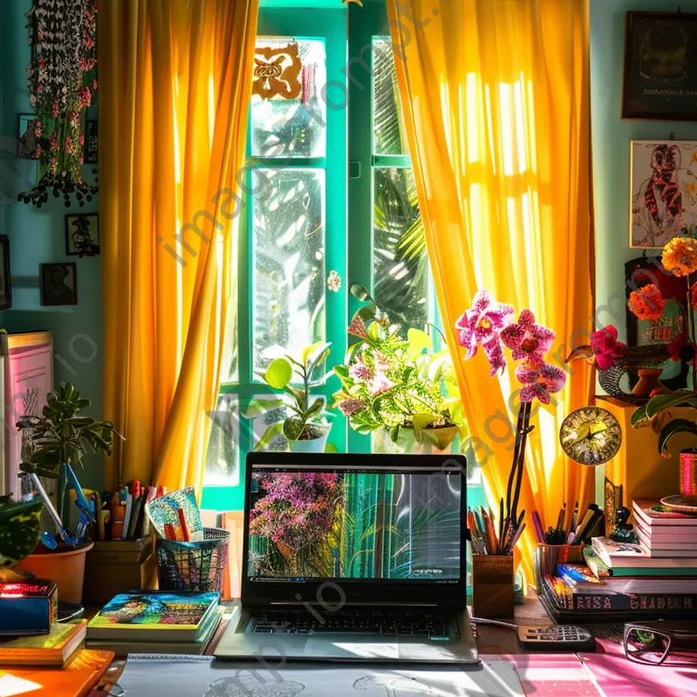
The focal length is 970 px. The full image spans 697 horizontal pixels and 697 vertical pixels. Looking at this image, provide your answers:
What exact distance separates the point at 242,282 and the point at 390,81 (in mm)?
607

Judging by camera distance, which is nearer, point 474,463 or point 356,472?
point 356,472

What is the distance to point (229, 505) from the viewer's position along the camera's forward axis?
243 centimetres

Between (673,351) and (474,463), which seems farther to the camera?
(474,463)

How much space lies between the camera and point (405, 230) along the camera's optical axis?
2.40m

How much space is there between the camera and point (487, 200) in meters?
2.20

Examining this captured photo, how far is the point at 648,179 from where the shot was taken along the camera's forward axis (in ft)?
7.45

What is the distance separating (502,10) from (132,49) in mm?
840

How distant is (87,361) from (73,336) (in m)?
0.07

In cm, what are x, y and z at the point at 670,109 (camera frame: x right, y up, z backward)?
(75, 56, -226)

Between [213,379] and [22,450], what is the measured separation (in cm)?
45

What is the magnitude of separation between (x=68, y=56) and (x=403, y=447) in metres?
1.11

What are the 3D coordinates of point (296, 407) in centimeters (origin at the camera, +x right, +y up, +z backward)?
(-13, -14, -233)

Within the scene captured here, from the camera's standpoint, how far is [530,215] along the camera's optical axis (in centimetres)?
222

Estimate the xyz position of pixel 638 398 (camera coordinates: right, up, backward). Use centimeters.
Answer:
(61, -10, -203)

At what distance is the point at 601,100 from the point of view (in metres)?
2.28

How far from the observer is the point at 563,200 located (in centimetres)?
220

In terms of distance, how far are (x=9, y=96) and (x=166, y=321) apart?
65 cm

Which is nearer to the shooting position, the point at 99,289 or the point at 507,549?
the point at 507,549

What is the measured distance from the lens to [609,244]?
230 centimetres

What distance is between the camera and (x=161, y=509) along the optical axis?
1983 mm
